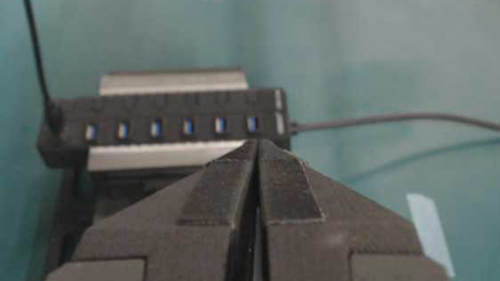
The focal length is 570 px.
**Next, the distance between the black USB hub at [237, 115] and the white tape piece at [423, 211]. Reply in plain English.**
Straight line: 147 mm.

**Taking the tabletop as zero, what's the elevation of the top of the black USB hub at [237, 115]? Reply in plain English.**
It reaches 57 mm.

